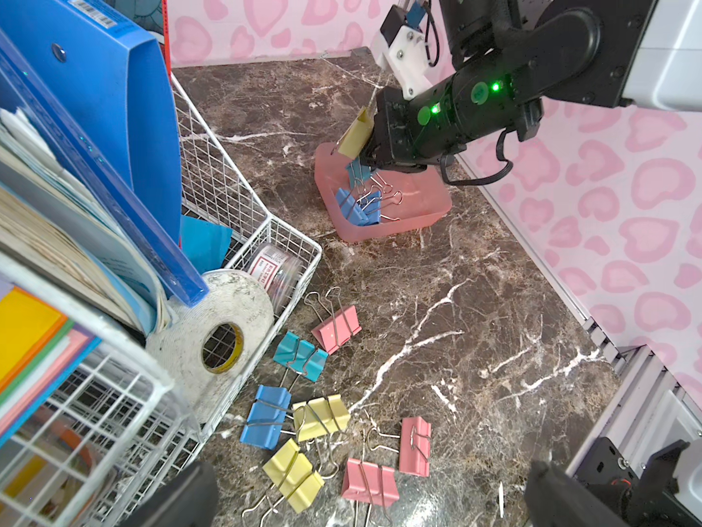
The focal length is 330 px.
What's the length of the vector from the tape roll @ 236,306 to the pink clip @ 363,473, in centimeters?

19 centimeters.

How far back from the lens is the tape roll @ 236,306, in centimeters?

28 centimeters.

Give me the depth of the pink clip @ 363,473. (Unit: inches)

12 inches.

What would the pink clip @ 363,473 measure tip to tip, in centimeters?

5 centimeters.

